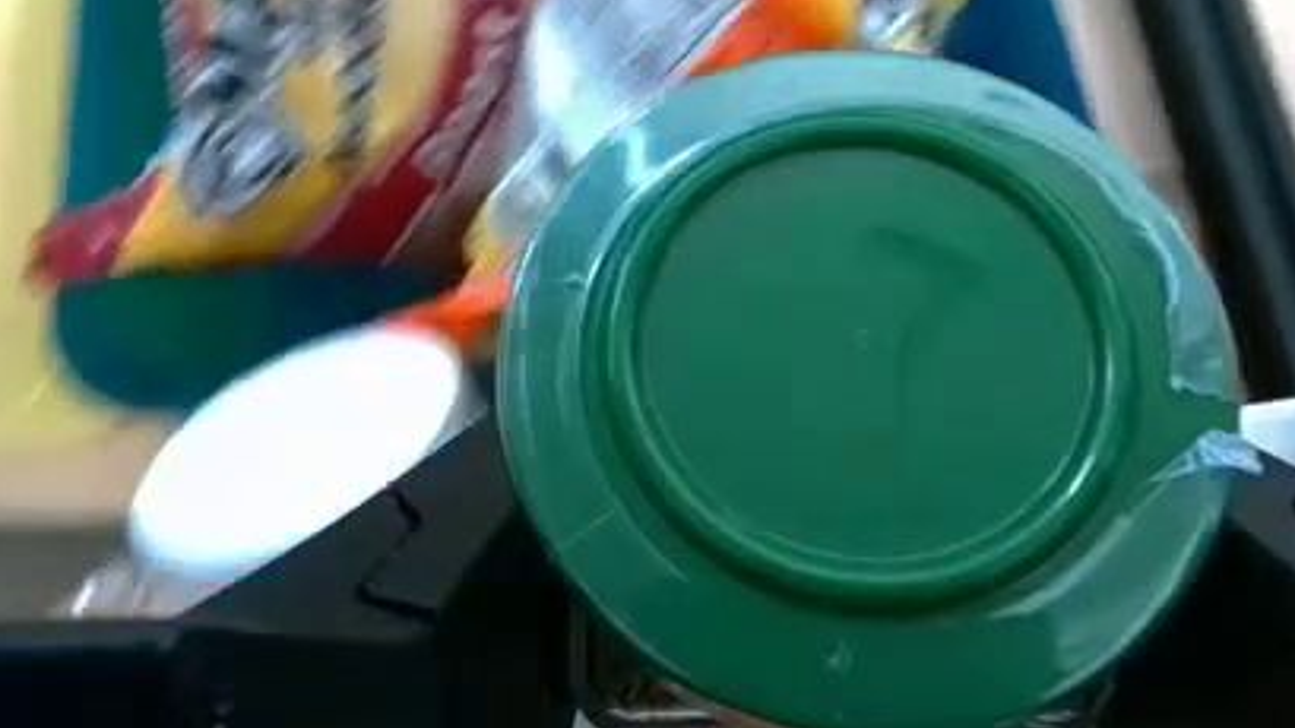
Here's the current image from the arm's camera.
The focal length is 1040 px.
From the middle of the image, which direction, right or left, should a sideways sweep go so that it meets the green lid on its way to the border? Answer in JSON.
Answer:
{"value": "right"}
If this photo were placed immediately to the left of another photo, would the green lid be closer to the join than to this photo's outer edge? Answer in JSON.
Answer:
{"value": "yes"}
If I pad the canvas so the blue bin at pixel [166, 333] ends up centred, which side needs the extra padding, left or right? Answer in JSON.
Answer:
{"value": "left"}
